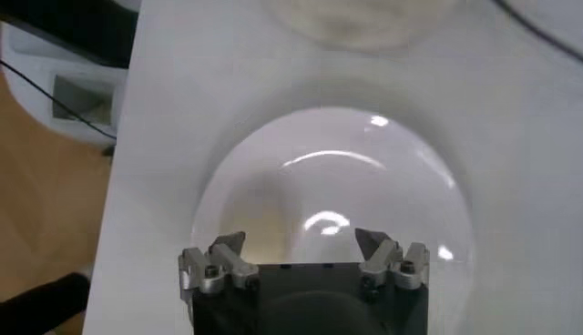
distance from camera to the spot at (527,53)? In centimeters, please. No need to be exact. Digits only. 37
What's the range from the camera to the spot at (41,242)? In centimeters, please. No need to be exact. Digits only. 108
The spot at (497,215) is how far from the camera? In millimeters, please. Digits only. 358
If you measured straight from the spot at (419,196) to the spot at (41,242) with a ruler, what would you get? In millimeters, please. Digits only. 1301
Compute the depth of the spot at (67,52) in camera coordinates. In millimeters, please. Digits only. 854
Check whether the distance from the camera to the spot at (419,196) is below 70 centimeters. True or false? true
